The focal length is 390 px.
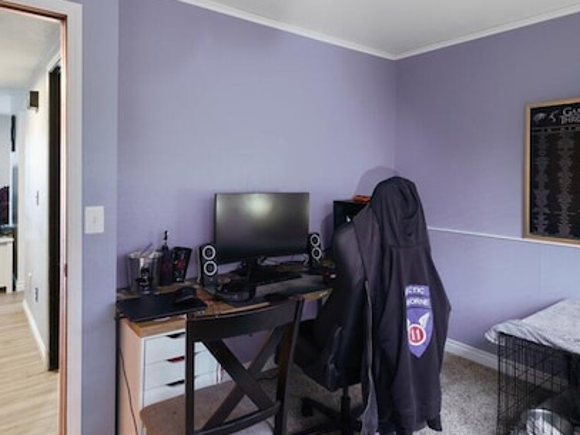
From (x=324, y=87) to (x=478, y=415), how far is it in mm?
2494

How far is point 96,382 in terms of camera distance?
195cm

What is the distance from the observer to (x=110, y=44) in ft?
5.99

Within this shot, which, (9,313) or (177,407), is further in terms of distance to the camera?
(9,313)

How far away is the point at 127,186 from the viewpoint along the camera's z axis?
7.38ft

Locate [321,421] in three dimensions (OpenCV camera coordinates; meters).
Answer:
(0.18, 1.16, 2.35)

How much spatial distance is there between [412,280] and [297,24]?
2.10m

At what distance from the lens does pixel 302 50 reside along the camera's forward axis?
2937 millimetres

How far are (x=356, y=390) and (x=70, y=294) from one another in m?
1.86

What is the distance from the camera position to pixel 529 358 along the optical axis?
8.68ft

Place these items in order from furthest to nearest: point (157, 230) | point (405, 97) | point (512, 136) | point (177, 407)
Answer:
1. point (405, 97)
2. point (512, 136)
3. point (157, 230)
4. point (177, 407)

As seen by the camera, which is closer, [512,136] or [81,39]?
[81,39]

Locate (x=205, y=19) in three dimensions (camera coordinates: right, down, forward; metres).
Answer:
(-0.55, -1.30, 2.43)

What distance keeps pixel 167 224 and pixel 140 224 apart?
165 mm

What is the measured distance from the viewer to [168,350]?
1.83 metres

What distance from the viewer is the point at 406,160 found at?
3.57 m

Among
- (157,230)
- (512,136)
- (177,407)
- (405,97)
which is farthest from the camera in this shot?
(405,97)

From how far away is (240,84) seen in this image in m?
2.63

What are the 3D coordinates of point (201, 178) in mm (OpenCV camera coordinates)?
(-581, -262, 2532)

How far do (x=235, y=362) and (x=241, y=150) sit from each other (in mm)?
1672

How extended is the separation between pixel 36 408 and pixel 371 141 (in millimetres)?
3114

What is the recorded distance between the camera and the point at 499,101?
2892 millimetres

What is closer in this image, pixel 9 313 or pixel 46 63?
pixel 46 63
